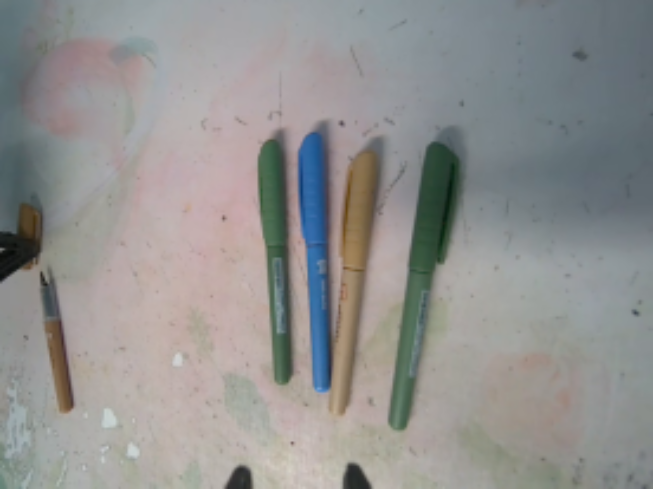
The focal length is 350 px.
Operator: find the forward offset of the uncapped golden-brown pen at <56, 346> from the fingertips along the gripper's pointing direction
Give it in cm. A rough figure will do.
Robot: 20 cm from the fingertips.
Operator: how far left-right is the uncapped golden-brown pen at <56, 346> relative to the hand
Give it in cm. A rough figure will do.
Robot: Close to 21 cm to the left.
